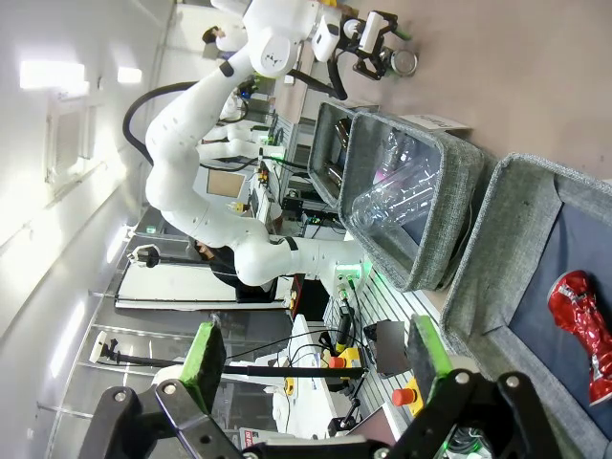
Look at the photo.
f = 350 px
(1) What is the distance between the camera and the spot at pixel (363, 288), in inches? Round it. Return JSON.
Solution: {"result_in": 40}
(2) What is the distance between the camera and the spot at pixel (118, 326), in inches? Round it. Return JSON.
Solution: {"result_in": 132}
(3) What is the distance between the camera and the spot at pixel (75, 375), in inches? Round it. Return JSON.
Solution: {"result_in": 105}
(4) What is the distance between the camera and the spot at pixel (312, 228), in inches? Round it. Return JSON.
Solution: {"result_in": 105}
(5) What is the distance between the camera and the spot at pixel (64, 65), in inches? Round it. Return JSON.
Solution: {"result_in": 80}
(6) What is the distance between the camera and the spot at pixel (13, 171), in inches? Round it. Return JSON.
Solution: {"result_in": 67}
